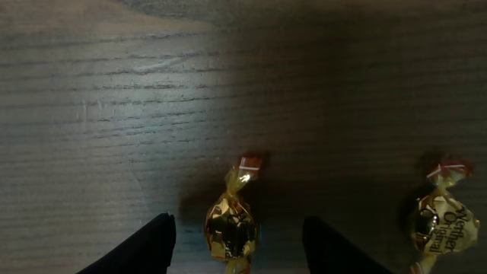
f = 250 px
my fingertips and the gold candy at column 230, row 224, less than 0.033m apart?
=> Yes.
